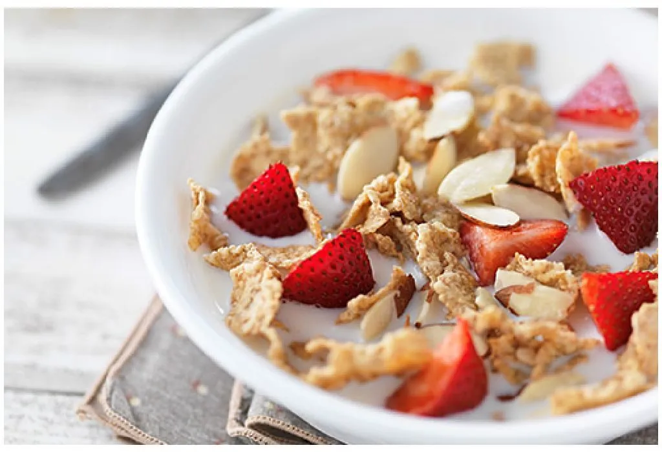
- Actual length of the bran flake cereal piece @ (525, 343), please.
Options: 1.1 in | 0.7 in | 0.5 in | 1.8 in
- 1.1 in
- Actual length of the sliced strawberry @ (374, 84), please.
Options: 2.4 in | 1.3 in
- 1.3 in
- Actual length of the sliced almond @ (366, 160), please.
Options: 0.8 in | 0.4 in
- 0.8 in
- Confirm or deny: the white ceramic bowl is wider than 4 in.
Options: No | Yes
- Yes
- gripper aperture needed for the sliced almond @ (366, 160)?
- 0.4 in.
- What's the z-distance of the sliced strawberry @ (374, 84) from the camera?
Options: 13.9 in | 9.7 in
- 13.9 in
